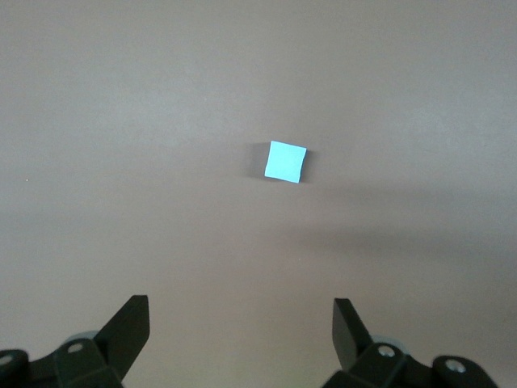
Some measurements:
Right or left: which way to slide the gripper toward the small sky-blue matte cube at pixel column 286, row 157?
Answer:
Right
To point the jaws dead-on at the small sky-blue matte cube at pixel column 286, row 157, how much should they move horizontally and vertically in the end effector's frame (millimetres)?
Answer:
Right by 52 millimetres; up by 97 millimetres
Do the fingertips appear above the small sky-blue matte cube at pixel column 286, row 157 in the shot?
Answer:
No
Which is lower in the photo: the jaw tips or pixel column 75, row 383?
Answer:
Pixel column 75, row 383
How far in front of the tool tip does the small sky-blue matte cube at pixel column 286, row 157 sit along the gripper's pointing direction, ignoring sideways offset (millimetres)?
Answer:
About 370 millimetres
